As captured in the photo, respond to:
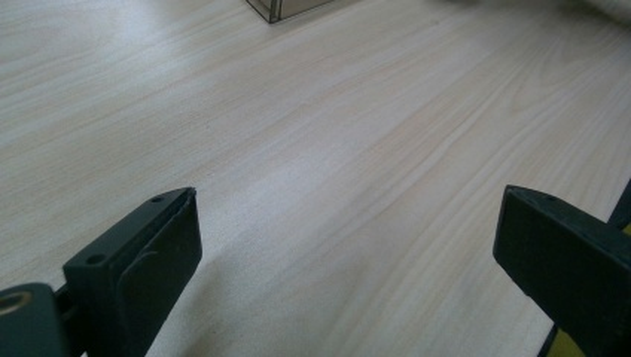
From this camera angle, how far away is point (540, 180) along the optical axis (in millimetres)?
168

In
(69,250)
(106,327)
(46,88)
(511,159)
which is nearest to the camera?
(106,327)

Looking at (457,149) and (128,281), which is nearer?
(128,281)

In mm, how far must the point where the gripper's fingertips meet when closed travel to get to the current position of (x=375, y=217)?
34

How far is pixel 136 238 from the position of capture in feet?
0.212

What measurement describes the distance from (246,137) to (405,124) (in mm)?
83

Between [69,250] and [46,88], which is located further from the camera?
[46,88]

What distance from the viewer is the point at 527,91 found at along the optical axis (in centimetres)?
20.3

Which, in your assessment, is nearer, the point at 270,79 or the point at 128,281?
the point at 128,281

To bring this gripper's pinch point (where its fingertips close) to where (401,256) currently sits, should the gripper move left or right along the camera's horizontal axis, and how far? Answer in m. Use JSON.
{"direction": "right", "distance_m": 0.025}

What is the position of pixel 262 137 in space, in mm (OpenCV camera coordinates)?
(-24, -19, 150)

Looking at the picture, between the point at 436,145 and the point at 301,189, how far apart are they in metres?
0.077

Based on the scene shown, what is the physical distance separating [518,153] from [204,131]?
6.46 inches

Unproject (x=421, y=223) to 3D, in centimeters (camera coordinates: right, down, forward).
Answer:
(4.8, 2.0, 14.3)

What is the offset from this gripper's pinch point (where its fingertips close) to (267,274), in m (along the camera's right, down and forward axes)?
(-0.028, 0.030, 0.009)

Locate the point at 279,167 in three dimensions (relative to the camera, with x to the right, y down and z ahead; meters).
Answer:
(-0.016, -0.005, 0.144)

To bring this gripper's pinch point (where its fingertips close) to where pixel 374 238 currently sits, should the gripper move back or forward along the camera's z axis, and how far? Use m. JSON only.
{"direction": "forward", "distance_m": 0.023}

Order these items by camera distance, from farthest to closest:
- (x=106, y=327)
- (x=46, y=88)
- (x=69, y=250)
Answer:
(x=46, y=88), (x=69, y=250), (x=106, y=327)

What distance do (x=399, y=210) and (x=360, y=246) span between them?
0.085ft

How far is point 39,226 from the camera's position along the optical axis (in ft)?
0.379

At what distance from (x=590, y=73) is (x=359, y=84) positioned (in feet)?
0.583

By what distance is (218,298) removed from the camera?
4.50 inches

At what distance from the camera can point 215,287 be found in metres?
0.116

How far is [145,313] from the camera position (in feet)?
0.216

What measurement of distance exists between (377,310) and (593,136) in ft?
0.586

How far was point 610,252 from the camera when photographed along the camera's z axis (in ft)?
0.203

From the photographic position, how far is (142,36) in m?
0.167
